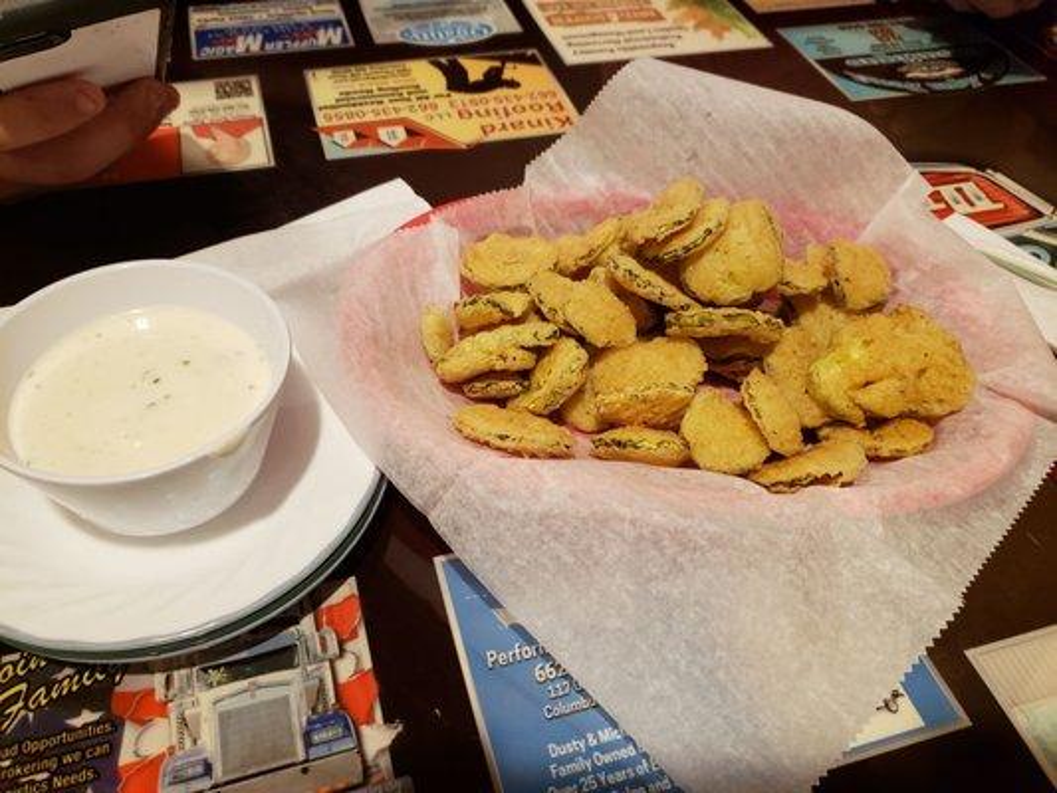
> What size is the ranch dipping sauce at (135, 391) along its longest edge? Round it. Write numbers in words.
Nine centimetres.
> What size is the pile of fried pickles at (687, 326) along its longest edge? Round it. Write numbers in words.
Nineteen centimetres.
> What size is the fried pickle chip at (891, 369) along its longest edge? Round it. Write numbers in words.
Five centimetres.
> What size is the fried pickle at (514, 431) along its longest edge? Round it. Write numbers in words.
Four centimetres.
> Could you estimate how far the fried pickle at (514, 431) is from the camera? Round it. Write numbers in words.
Forty centimetres.
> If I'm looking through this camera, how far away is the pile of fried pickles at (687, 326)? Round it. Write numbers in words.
Forty-two centimetres.
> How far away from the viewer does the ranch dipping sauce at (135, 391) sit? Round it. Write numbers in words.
Forty centimetres.
